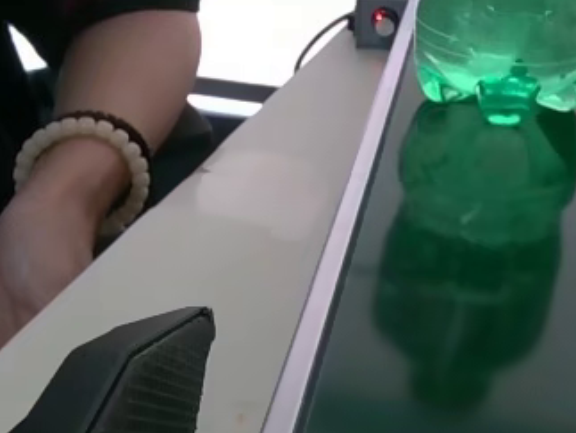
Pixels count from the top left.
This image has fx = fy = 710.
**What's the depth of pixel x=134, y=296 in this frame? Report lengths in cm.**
Approx. 26.1 cm.

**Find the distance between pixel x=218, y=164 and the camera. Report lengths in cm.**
Approx. 34.6 cm.

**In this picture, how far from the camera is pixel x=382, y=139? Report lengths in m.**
Approx. 0.218 m.

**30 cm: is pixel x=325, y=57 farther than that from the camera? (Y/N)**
Y.

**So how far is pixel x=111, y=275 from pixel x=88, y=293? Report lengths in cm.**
Approx. 1.2 cm.

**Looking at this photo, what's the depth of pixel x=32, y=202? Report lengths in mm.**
Approx. 392 mm.

